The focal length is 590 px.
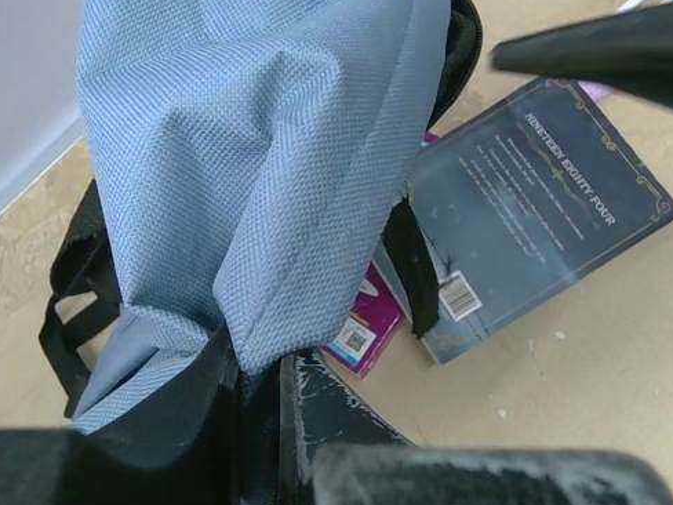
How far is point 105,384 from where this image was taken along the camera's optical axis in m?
0.14

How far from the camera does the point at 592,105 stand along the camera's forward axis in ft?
1.51

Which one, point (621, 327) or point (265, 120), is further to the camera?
point (621, 327)

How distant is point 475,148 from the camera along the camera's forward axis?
45.5 centimetres

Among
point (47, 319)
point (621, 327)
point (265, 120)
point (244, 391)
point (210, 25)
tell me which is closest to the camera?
point (244, 391)

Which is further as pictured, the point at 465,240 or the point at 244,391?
the point at 465,240

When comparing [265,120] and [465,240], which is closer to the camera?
[265,120]

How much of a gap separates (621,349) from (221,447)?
0.42m

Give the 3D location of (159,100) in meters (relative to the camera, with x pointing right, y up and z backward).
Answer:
(-0.039, 0.034, -0.127)

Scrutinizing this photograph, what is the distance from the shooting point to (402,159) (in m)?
0.13

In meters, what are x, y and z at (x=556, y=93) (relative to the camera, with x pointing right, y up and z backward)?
(0.169, 0.123, -0.462)

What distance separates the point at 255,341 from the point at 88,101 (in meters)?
0.07

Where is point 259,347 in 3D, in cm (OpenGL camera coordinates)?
(-1.4, -1.7, -10.9)

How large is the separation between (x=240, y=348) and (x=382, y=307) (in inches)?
13.57

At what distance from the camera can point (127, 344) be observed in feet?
0.46

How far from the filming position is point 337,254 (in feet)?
0.39

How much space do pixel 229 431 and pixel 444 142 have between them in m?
0.40

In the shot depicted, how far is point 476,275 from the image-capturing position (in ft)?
1.43

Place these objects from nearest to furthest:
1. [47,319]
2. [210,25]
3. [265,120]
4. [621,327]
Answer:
[265,120], [210,25], [621,327], [47,319]

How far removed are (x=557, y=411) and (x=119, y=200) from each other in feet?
1.25

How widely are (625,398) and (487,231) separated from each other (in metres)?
0.15

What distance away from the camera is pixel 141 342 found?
137mm

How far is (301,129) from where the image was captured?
120mm
